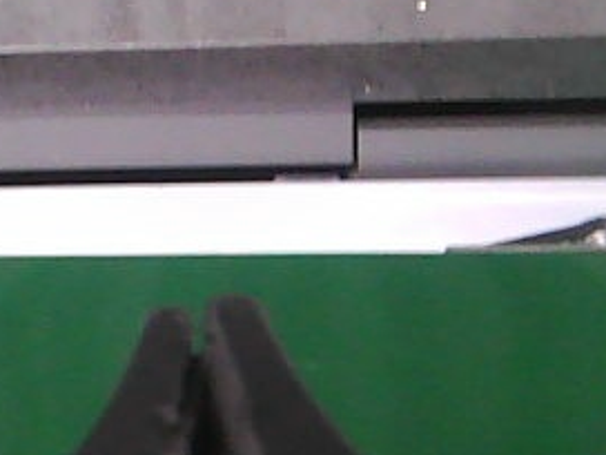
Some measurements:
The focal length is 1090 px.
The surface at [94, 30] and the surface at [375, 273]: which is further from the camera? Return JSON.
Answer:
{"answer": "surface at [94, 30]"}
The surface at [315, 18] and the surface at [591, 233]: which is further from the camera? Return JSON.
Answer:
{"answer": "surface at [315, 18]"}
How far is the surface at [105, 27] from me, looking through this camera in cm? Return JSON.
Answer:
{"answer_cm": 62.6}
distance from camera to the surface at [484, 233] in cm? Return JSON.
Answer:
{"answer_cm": 60.9}
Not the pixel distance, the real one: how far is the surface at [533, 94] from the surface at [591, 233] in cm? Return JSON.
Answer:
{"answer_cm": 15.3}
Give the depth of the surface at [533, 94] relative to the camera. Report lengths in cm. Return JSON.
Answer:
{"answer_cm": 61.4}
